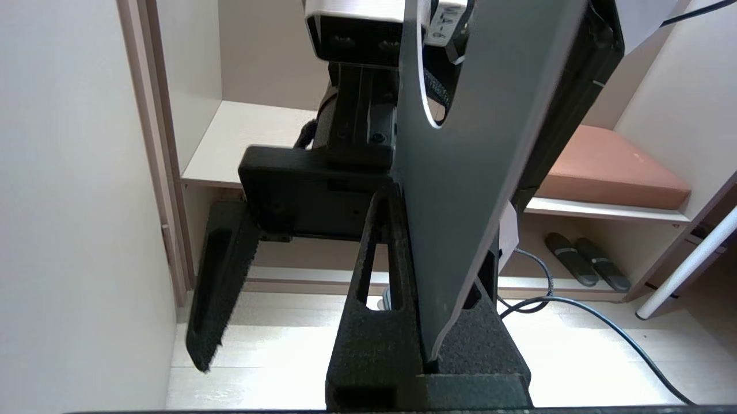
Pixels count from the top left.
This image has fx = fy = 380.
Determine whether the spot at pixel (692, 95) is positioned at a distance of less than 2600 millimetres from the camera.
Yes

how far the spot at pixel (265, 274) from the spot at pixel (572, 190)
Around 963 millimetres

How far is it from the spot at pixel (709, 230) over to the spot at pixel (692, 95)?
Around 429 millimetres

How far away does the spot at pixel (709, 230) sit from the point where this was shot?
Around 1173 millimetres

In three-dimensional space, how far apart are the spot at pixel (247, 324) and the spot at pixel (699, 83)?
Around 1553 millimetres

